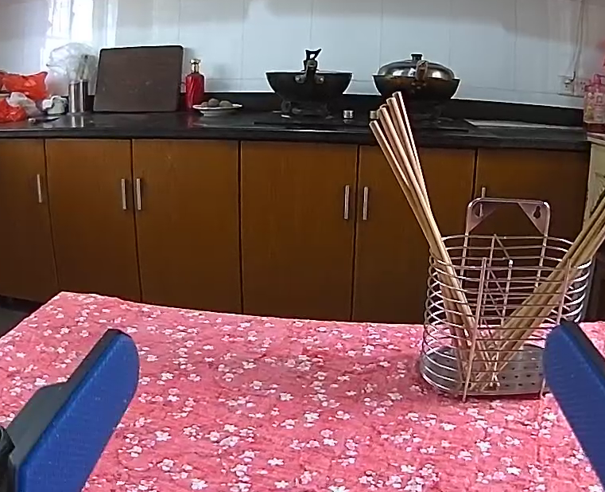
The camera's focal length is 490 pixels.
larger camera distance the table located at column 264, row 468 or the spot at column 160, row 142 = The spot at column 160, row 142.
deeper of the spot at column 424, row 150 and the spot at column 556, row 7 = The spot at column 556, row 7.
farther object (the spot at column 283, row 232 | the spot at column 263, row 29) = The spot at column 263, row 29.
